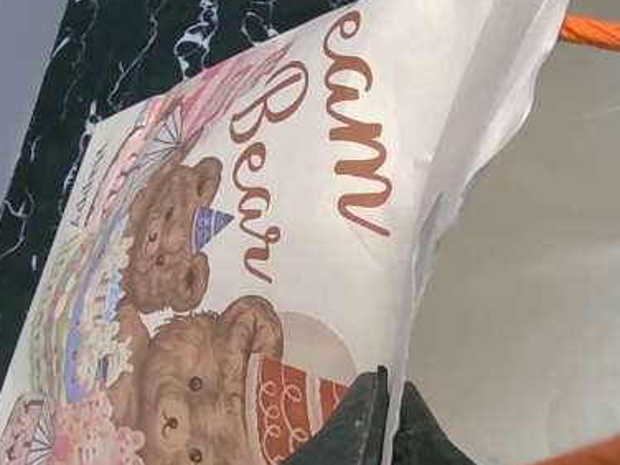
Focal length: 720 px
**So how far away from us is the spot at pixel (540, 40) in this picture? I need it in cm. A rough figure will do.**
12 centimeters

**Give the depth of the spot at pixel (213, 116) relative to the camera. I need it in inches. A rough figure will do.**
8 inches

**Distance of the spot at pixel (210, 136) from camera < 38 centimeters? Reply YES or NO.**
YES

